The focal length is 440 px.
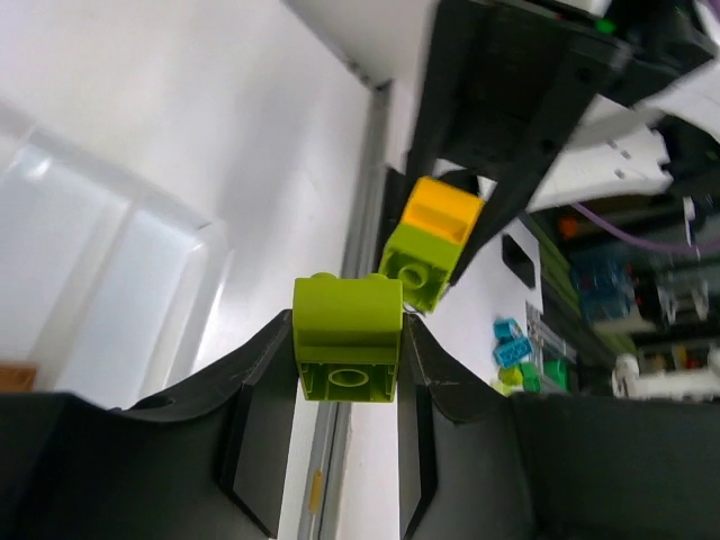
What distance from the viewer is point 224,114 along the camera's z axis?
46.2cm

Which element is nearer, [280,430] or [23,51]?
[280,430]

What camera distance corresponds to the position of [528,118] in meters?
0.224

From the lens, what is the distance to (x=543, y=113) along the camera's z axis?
197 millimetres

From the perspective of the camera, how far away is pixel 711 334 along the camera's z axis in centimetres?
463.4

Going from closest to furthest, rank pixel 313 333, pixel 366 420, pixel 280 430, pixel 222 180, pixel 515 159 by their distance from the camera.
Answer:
pixel 280 430 → pixel 313 333 → pixel 515 159 → pixel 222 180 → pixel 366 420

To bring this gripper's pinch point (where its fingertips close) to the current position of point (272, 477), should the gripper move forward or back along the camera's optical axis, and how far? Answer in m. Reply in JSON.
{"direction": "back", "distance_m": 0.044}

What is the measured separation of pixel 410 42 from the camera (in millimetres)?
687

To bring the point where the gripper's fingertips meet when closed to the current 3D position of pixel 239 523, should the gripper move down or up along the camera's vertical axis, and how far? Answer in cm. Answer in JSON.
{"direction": "down", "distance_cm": 2.9}

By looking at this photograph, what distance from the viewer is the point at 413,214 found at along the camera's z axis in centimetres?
21.3

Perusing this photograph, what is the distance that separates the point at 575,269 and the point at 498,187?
4568mm

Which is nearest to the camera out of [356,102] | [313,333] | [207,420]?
[207,420]

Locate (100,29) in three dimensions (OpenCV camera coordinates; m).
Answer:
(-0.225, -0.212, 0.378)

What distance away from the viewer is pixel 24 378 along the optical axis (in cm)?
27.2

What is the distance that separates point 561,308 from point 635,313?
840 millimetres

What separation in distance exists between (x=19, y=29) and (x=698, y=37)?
1.545ft

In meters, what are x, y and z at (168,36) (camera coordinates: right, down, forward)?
(-0.189, -0.233, 0.430)

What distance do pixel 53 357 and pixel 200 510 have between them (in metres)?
0.293

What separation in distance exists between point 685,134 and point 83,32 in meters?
0.587

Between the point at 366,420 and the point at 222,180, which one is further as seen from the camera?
the point at 366,420

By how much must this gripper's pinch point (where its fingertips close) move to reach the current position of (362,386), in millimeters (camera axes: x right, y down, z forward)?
(7, 22, 4)

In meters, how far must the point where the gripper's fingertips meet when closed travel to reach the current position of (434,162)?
0.120

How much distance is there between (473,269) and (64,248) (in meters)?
0.648

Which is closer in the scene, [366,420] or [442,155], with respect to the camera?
[442,155]

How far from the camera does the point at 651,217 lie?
147.57 inches

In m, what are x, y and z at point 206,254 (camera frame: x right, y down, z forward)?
(-0.139, -0.018, 0.400)

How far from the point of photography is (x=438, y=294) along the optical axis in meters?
0.210
